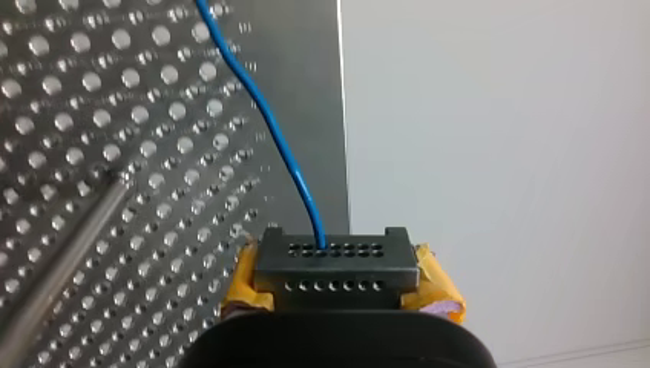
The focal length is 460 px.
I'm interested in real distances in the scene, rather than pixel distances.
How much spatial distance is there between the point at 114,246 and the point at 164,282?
40 millimetres

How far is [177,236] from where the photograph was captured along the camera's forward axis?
288mm

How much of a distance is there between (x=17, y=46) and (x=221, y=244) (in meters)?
0.151

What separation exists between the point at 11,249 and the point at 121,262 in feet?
0.205

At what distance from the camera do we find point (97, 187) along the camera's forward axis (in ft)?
0.878

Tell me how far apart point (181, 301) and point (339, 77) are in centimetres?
17.8

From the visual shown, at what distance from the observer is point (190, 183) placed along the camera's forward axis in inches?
10.78

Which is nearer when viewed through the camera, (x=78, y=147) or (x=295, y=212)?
(x=78, y=147)

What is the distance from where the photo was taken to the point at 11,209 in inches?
10.46

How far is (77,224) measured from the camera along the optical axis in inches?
8.47

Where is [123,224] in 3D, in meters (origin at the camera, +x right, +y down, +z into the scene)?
(-0.122, 0.017, 0.279)

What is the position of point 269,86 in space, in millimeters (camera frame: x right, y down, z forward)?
(-32, -61, 256)

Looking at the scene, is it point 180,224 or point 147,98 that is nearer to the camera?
point 147,98

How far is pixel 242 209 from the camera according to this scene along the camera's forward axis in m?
0.285

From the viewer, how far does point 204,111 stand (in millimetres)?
257

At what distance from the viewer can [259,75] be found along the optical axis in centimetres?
25.3

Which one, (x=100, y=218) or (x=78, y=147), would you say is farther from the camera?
(x=78, y=147)
